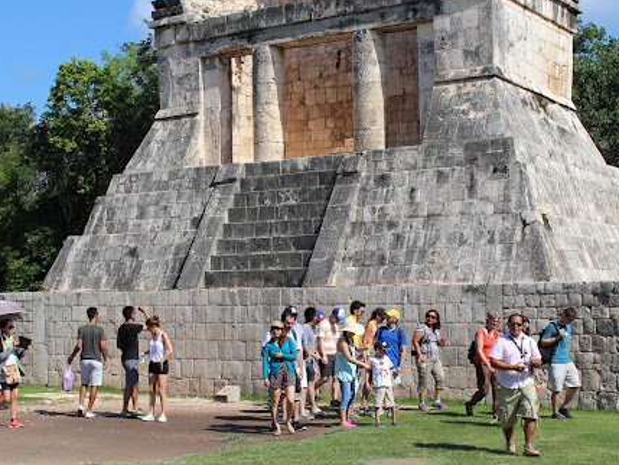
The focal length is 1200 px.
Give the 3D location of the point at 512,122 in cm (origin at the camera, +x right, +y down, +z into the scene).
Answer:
(342, -186, 2020)

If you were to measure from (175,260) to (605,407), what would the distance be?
27.6 feet

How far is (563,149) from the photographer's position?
21.4 metres

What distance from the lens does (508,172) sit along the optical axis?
19.0 meters

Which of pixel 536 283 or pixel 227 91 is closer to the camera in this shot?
pixel 536 283

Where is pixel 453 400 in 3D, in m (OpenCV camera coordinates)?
(2.09, 2.43, 17.46)

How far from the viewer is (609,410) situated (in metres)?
16.2

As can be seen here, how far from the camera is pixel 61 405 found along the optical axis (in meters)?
18.4

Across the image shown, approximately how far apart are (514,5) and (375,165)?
3.91 metres

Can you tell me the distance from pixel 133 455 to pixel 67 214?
26436mm

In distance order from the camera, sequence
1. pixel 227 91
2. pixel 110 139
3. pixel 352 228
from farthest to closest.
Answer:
1. pixel 110 139
2. pixel 227 91
3. pixel 352 228

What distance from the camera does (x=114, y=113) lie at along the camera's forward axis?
37.6 m

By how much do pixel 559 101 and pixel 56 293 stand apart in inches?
394

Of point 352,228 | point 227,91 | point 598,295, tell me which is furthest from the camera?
point 227,91

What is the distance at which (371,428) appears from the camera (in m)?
14.6

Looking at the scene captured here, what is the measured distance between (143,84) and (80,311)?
19.3 m

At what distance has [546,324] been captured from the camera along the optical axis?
1669 cm

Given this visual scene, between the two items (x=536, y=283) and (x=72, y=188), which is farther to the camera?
(x=72, y=188)

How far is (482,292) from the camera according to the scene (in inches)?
683

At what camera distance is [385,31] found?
21.9 meters

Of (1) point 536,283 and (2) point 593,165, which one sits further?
(2) point 593,165

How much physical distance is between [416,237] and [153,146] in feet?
22.7

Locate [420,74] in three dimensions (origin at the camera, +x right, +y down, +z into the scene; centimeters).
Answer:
(200, -284, 2160)
